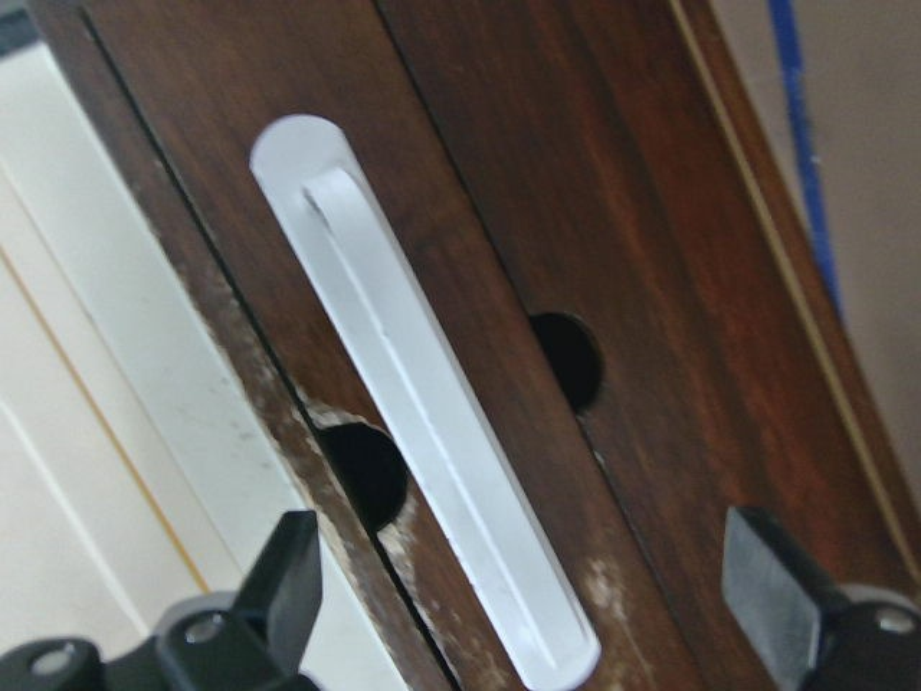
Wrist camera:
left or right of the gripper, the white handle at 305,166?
From what I can see, left.

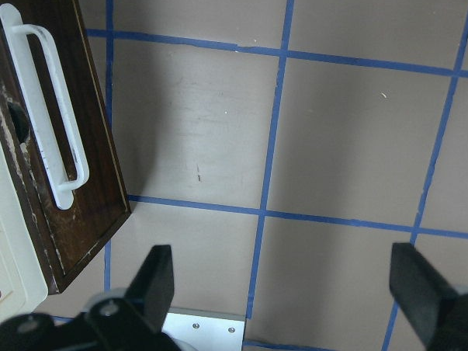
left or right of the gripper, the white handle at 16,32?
From what I can see, left.

